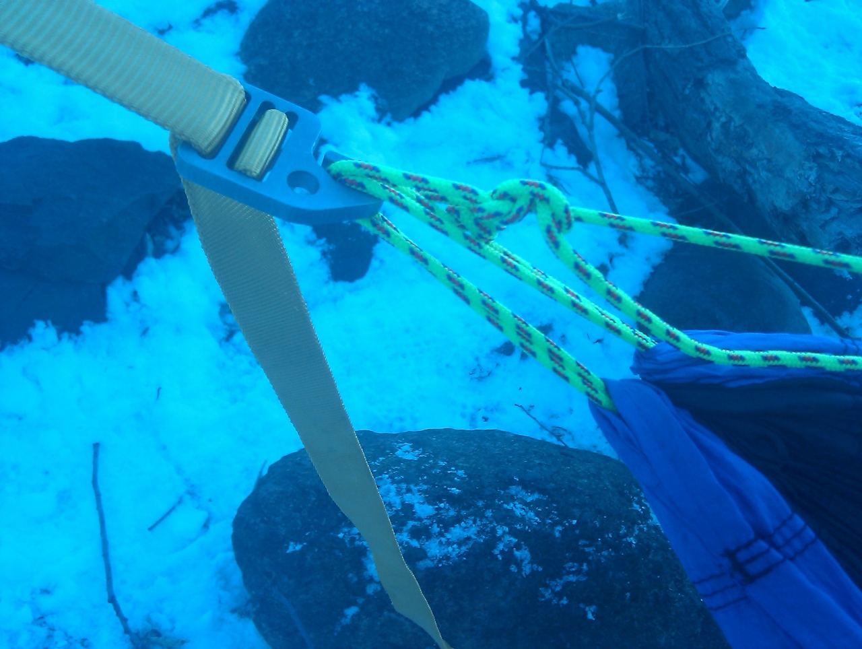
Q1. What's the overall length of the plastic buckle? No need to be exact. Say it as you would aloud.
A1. seven centimetres

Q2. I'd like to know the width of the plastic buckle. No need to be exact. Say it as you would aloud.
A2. four centimetres

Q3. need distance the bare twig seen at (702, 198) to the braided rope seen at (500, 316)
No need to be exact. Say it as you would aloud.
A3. forty-one centimetres

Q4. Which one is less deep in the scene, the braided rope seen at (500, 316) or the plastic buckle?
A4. the plastic buckle

